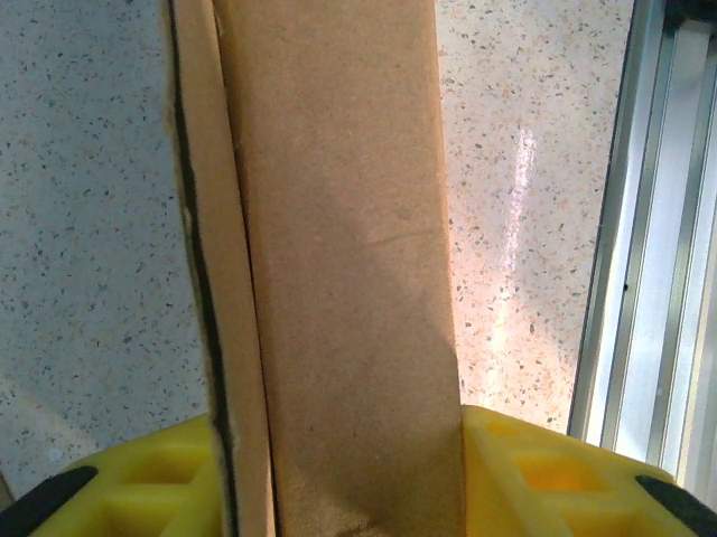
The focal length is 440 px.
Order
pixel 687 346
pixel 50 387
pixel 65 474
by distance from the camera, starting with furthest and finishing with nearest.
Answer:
pixel 687 346 > pixel 50 387 > pixel 65 474

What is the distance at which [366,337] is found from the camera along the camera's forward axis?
0.250 ft

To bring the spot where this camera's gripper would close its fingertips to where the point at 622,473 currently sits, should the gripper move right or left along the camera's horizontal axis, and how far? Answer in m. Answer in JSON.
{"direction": "right", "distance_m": 0.037}

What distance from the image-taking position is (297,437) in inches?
2.91

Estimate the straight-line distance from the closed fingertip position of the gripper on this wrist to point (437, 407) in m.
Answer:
0.021

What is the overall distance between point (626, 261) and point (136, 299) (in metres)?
0.281

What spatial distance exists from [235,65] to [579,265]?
0.778 feet

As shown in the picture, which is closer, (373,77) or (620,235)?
(373,77)

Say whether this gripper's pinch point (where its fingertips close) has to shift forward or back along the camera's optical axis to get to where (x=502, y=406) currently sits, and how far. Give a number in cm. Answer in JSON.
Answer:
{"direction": "forward", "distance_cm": 15.6}

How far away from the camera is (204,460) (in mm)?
70

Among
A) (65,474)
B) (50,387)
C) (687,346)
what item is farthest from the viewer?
(687,346)

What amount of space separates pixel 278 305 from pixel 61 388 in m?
0.227

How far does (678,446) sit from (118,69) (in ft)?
1.275

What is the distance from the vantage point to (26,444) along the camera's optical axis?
0.233 metres

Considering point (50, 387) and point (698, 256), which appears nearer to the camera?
point (50, 387)

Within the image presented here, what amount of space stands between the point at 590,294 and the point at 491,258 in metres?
0.063

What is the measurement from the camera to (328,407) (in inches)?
2.94

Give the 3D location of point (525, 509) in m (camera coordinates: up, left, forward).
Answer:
(-0.031, -0.021, 0.055)

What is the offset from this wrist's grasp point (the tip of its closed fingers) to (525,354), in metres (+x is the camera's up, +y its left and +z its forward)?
(-0.015, -0.095, 0.157)

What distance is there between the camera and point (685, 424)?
0.836ft

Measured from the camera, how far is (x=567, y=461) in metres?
0.069

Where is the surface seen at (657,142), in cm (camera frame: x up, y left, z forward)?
(7.4, -17.7, 25.5)

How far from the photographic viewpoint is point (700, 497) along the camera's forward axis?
25.5 centimetres

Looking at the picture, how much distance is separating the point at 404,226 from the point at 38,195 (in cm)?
24.6

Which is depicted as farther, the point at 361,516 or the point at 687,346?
the point at 687,346

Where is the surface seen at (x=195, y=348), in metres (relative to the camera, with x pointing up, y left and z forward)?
(-0.045, 0.090, 0.240)

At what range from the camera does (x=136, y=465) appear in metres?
0.065
